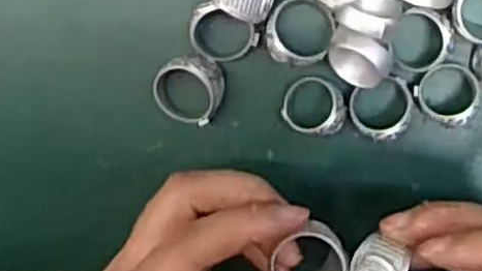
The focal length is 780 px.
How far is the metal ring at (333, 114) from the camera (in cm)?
30.6
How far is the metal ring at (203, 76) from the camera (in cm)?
30.5
